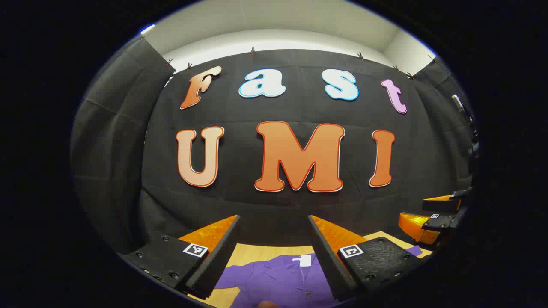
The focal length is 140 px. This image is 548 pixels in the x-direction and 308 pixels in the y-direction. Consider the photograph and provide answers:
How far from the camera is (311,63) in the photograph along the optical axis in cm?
60.4

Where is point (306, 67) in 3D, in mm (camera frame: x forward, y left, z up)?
(603, -190, 581)

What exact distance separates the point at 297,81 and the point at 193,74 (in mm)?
786

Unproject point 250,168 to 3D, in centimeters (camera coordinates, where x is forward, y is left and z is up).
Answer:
(59.9, 10.2, -5.7)

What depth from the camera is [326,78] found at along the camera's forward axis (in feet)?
1.925

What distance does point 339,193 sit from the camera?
55.6 cm

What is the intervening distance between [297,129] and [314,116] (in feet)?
0.347

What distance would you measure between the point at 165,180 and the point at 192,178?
243 mm

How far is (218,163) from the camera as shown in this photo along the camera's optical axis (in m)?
0.615

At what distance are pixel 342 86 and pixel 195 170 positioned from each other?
94.2cm

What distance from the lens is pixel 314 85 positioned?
0.594 meters

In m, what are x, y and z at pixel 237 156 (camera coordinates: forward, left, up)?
(0.606, 0.163, 0.003)

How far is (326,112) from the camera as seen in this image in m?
0.574

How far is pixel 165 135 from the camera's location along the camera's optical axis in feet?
2.219

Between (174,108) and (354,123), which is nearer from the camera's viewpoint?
(354,123)

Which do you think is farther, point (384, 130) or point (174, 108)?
point (174, 108)

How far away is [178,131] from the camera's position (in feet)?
2.206

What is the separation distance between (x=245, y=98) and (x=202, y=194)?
613 mm

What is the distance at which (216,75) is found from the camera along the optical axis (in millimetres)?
684

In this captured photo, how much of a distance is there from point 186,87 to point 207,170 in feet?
2.379
